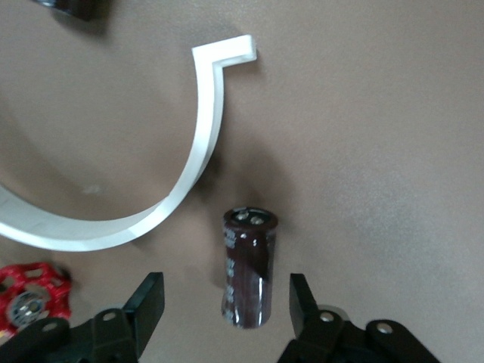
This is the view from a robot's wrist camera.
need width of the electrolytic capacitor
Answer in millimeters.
25
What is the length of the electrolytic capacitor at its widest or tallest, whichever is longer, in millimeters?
66
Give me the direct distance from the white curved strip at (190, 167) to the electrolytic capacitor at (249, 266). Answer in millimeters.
58
